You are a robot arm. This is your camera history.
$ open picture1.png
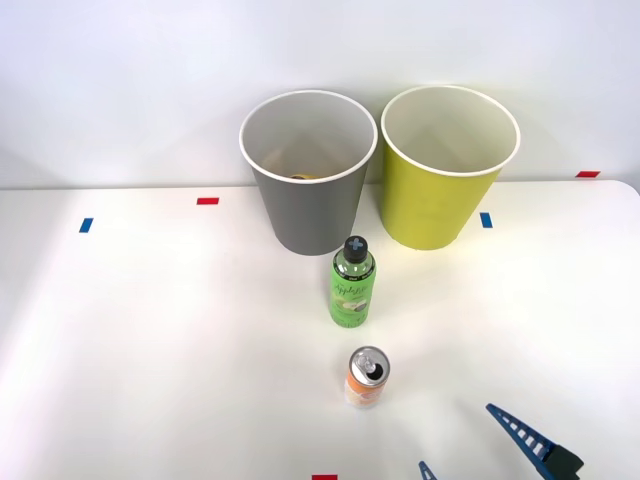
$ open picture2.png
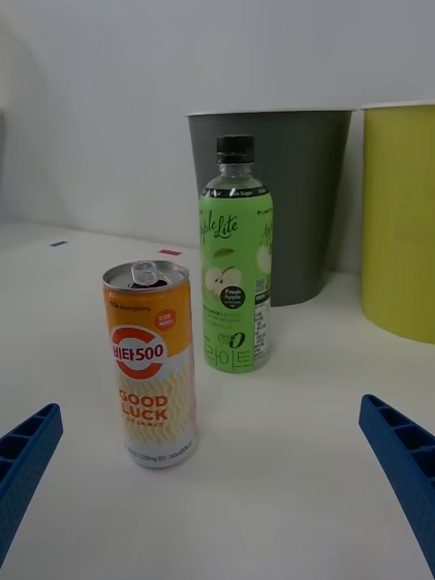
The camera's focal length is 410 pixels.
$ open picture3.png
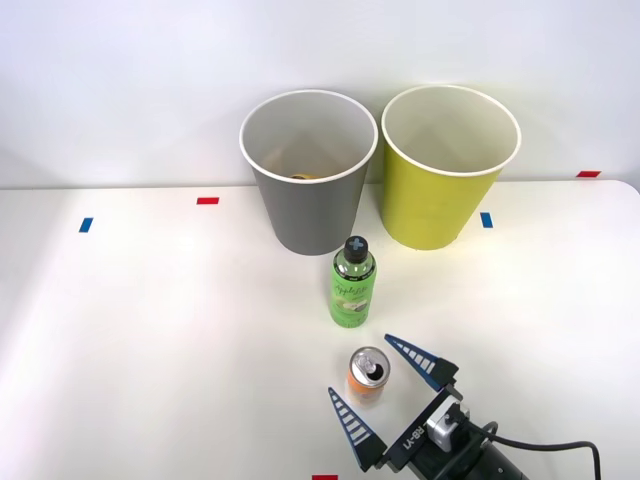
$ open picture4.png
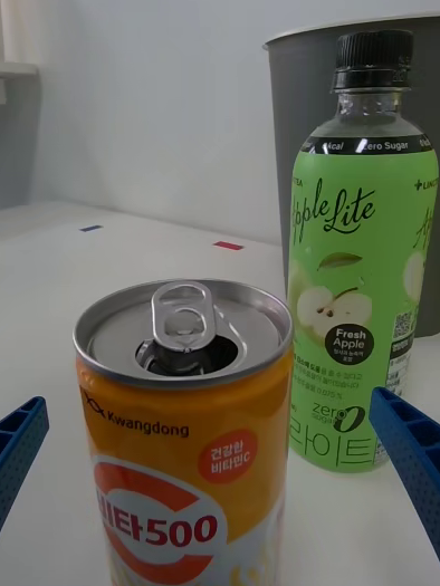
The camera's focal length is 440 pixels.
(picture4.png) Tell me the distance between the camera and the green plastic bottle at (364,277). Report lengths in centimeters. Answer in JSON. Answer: {"value_cm": 18.7}
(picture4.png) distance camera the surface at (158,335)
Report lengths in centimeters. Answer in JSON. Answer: {"value_cm": 9.9}
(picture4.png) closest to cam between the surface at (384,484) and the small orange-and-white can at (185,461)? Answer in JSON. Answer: {"value": "small orange-and-white can at (185,461)"}
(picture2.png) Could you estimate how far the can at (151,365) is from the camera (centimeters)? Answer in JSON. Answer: {"value_cm": 23.7}
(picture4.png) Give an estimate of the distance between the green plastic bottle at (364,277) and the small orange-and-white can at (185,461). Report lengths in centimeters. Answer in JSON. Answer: {"value_cm": 12.6}
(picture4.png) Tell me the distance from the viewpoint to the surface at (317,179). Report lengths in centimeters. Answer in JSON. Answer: {"value_cm": 18.3}
